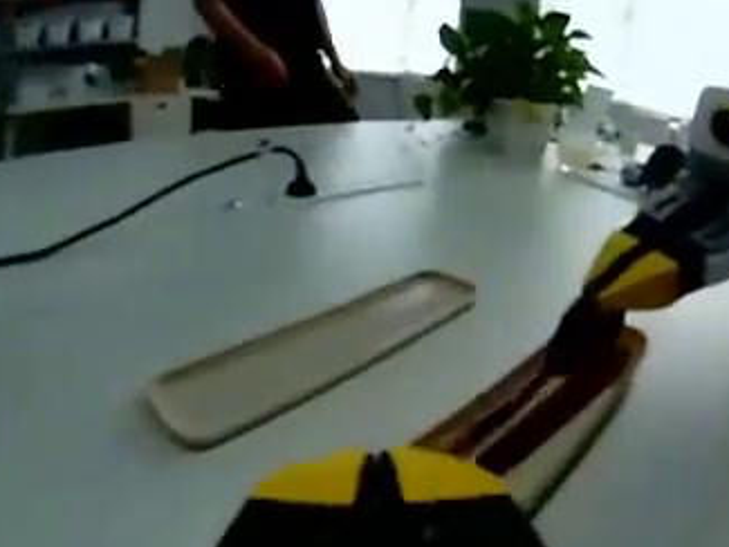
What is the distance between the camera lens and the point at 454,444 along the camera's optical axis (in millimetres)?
198

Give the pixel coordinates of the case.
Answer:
(611, 397)

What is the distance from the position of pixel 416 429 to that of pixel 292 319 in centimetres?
12.2

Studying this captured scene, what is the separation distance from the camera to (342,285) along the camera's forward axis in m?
0.352

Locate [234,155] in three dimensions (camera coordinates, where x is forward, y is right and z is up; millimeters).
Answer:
(800, -235, 208)

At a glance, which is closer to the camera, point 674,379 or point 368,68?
point 674,379

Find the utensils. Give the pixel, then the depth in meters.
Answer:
[526, 402], 0.221 meters

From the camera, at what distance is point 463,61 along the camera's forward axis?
976mm

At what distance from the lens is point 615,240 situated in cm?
23.9

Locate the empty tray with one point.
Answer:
(312, 357)

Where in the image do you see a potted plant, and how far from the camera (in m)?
(514,66), 0.906 m

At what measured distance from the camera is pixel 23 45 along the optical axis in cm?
313.8

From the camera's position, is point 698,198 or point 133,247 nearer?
point 698,198

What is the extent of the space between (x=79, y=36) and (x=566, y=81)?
447.8cm

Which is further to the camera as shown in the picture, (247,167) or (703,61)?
(703,61)

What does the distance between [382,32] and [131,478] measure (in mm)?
3679

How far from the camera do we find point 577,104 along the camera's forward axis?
957mm

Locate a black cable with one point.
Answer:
(99, 227)

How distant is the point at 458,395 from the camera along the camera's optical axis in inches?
9.47

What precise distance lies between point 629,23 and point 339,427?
102.60 inches

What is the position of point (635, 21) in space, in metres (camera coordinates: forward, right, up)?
(1.893, 1.422, 1.306)

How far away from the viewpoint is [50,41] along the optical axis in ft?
10.792
